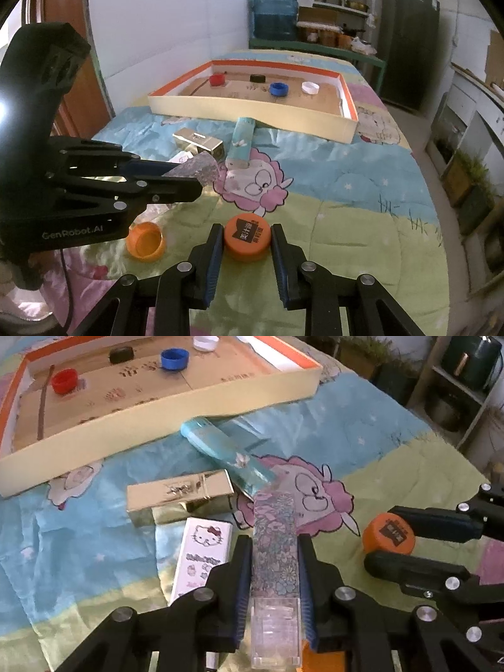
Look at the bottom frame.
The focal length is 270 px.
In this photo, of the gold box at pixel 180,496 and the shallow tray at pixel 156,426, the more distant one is the shallow tray.
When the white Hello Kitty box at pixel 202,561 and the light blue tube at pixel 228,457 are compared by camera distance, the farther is the light blue tube.
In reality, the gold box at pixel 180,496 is 2.4 centimeters wide.
